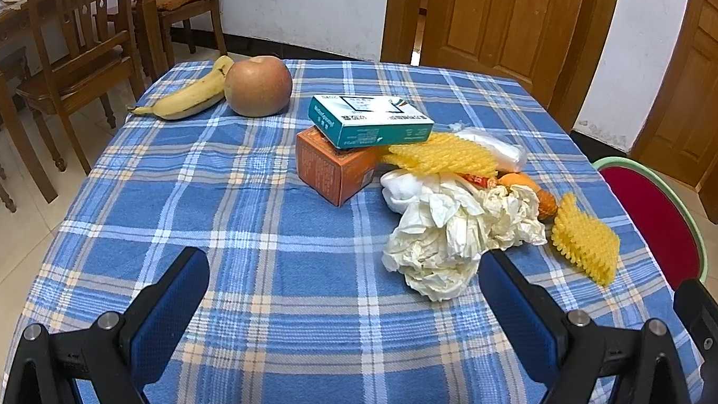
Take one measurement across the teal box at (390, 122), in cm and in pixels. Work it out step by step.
Real span ~ 9.8 cm
Opposite edges: (312, 122), (434, 122)
Span in pixels = 434 - 312 = 122 px
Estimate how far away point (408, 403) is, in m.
0.137
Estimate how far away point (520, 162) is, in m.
0.248
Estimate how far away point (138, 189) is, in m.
0.242
